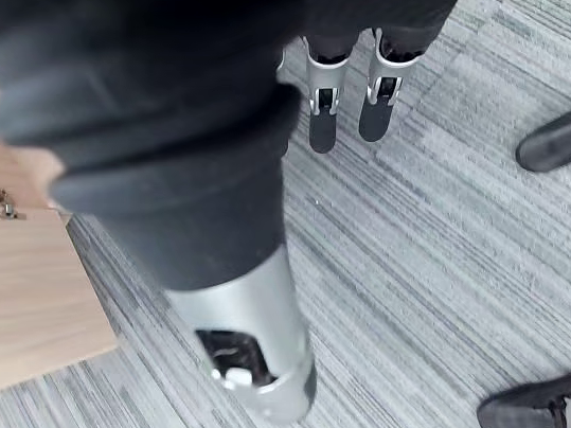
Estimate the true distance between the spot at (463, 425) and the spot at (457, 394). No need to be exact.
The 3D distance between the spot at (463, 425) and the spot at (457, 394) comes to 49 mm.
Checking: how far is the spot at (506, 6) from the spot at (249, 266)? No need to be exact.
The real-world distance between the spot at (506, 6) and the spot at (249, 266) is approximately 628 mm.
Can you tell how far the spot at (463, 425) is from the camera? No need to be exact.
The spot at (463, 425) has a depth from the camera of 505 mm.
